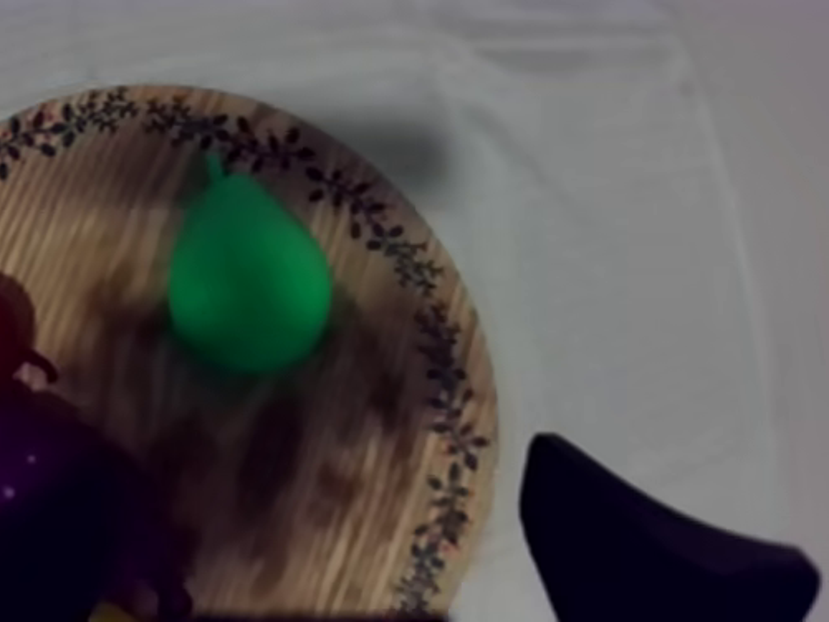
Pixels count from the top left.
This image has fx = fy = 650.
> If the pear were pushed sideways toward the image's nearest edge, would it go right or left?
left
> If this photo were flipped left to right, which half would the pear appear in, right or left?
right
